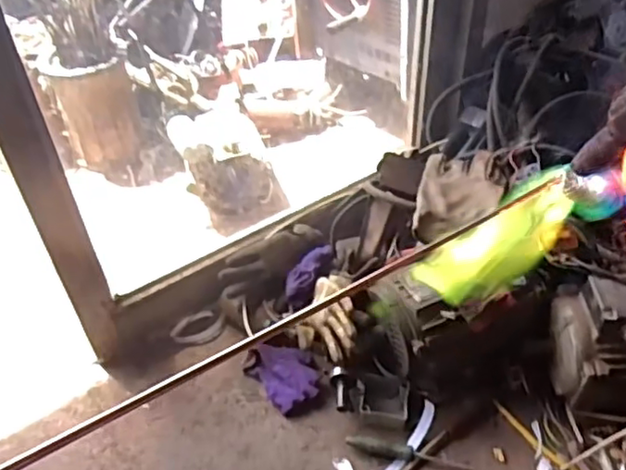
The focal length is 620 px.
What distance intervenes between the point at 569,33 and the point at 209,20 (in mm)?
995

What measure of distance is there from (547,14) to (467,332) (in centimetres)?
58.4

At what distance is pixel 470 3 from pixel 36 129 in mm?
730

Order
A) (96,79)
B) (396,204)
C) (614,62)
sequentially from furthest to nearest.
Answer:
(96,79) → (614,62) → (396,204)

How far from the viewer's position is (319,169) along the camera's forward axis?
146.6cm

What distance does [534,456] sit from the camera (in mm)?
917

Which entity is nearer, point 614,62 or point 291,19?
point 614,62

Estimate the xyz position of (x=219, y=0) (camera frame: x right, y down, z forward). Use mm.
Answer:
(-258, -651, 1725)

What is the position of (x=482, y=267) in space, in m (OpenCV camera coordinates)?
(0.085, 0.017, 0.313)

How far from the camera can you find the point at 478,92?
113.8 centimetres

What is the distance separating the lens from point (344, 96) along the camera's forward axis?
1.580m

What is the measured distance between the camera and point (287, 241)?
1.092 meters

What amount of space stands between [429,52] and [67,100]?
2.627ft

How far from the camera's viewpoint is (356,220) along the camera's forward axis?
102.2 centimetres

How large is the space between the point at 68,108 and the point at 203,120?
0.324 metres

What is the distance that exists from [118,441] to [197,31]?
106.9 cm

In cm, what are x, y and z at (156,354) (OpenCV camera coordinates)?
(-26.6, 20.3, 105.3)

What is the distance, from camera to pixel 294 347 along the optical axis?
1.036 metres

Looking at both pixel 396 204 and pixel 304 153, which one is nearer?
pixel 396 204

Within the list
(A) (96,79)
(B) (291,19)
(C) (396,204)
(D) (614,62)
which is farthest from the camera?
(B) (291,19)

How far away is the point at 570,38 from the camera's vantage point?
1120 mm

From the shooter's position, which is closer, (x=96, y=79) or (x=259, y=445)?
(x=259, y=445)

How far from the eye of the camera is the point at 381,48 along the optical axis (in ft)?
4.561
